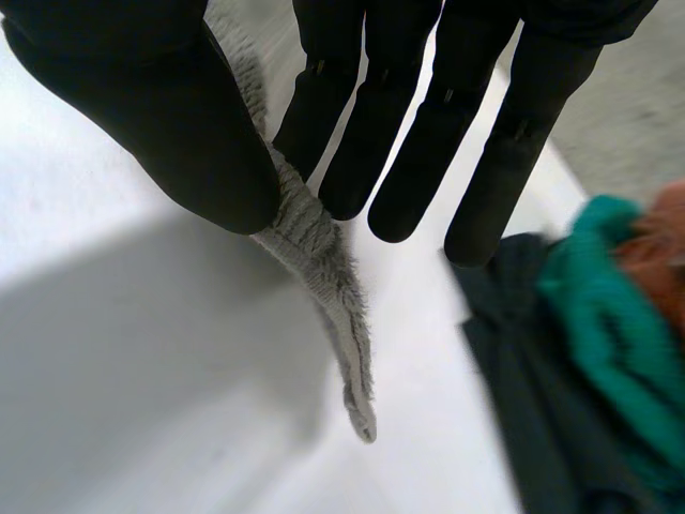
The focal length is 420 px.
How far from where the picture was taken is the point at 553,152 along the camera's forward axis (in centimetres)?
58.1

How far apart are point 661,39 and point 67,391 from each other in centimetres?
64.3

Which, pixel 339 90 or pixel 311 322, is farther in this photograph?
pixel 311 322

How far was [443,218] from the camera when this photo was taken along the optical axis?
32.5 centimetres

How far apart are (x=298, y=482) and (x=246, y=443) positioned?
0.028 metres

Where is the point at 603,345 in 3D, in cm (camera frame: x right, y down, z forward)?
(14.0, 4.9, 22.1)

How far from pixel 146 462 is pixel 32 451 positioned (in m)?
0.034

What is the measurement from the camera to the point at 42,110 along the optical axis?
17.4 cm

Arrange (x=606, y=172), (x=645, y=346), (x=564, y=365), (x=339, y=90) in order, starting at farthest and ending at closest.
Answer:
1. (x=606, y=172)
2. (x=564, y=365)
3. (x=645, y=346)
4. (x=339, y=90)

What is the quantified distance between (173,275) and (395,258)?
14.2 centimetres

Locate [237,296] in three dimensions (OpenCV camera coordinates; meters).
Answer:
(-0.046, 0.019, 0.192)

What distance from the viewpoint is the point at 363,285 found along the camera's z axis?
0.244 m

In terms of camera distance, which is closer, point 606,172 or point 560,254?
point 560,254

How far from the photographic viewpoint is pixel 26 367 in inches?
5.33

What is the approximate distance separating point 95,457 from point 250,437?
5.5 centimetres

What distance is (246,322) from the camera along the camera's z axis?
0.190m

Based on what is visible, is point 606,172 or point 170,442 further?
point 606,172

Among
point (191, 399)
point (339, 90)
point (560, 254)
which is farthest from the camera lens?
point (560, 254)

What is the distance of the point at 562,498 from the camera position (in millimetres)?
231

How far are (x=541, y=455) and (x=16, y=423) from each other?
0.251 metres

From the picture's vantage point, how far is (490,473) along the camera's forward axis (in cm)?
24.3

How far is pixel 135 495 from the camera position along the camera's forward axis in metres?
0.139

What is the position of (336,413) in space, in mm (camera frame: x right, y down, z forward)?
(-1, 75, 198)
